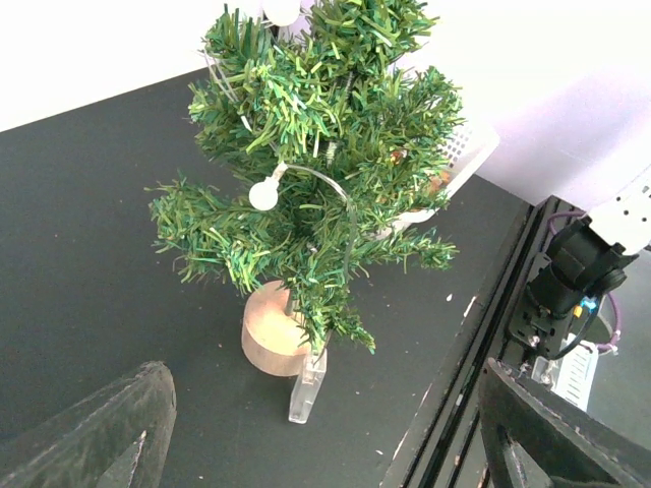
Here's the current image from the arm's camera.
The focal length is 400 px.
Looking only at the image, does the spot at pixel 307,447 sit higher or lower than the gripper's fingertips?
lower
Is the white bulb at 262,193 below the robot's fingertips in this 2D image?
no
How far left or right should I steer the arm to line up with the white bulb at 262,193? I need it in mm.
left 37
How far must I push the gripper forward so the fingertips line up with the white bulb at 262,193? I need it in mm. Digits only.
134
